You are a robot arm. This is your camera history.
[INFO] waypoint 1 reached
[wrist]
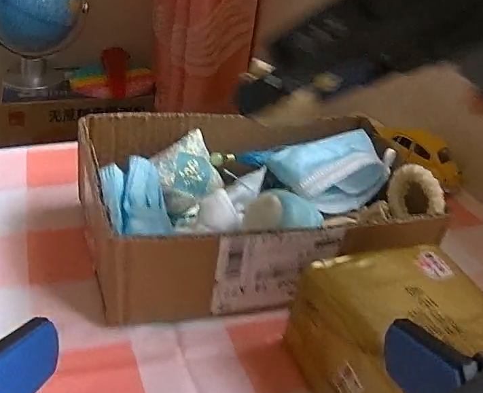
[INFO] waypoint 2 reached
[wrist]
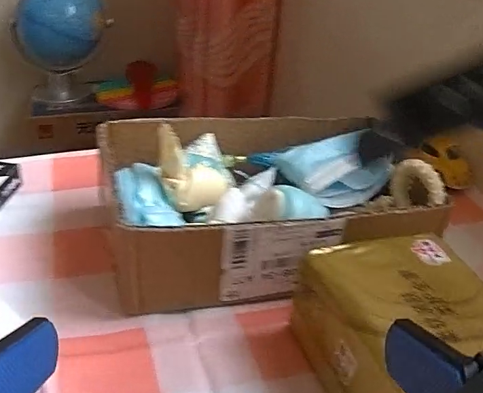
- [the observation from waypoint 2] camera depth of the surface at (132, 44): 123 centimetres
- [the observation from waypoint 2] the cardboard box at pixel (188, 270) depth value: 29 centimetres
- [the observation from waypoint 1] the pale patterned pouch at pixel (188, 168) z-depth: 35 centimetres
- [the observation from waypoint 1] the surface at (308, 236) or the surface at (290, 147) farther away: the surface at (290, 147)
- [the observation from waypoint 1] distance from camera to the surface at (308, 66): 18 centimetres
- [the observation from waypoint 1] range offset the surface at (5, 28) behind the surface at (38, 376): 79 centimetres
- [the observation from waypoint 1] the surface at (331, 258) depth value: 27 centimetres
